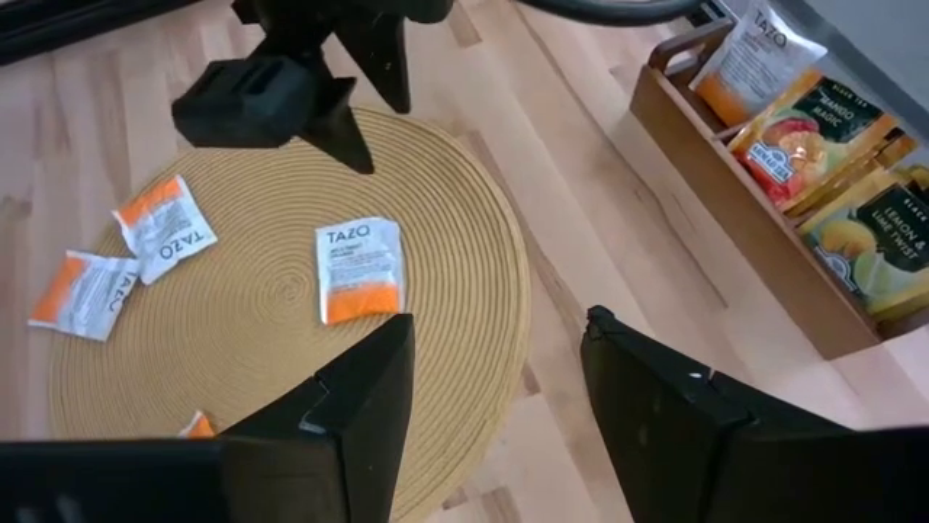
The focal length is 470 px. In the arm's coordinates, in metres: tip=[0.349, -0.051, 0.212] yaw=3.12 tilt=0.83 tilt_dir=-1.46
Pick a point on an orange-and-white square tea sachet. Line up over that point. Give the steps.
Orange-and-white square tea sachet: pixel (163, 223)
Going straight down, the gripper lands at: (526, 434)
Offset right in the image ≈ -0.289 m
Offset up in the image ≈ 0.163 m
Image right, in the arm's axes = (cos(yaw), sin(yaw)) = (cos(3.12), sin(3.12)) = (-1.000, 0.022)
Image up, in the arm's axes = (-sin(yaw), cos(yaw)) = (-0.022, -1.000)
Move = offset right * image right + offset up * image up = -0.289 * (-1.000, 0.022) + 0.163 * (-0.022, -1.000) = (0.285, -0.169) m
Goal = tip + move = (0.349, -0.051) + (0.285, -0.169) = (0.634, -0.220) m
Length of the move = sqrt(0.285^2 + (-0.169)^2) = 0.331 m
Already lined up (within 0.02 m)? 0.331 >= 0.02, so no
